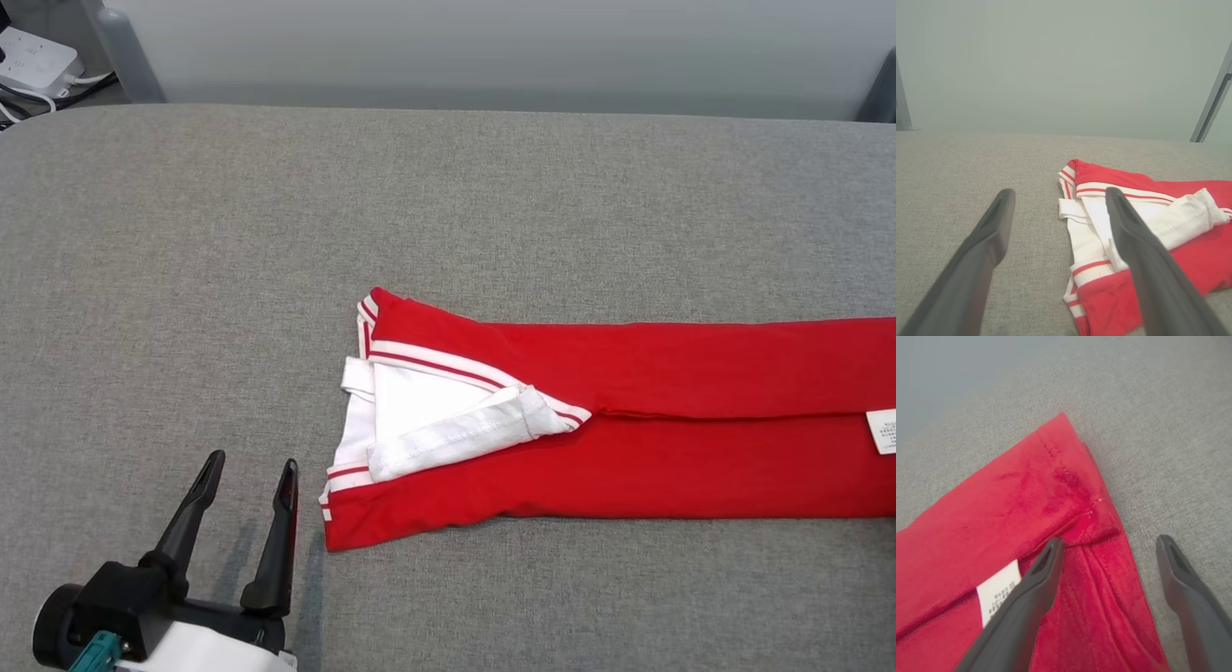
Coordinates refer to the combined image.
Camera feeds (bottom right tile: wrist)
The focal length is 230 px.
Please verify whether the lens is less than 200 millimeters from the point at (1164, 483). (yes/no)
Yes
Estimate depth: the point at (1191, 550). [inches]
Approx. 3.5 inches
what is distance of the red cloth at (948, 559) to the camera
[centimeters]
Approx. 15.4 centimeters
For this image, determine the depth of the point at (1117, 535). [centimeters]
Approx. 10.9 centimeters
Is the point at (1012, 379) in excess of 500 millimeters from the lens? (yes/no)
No
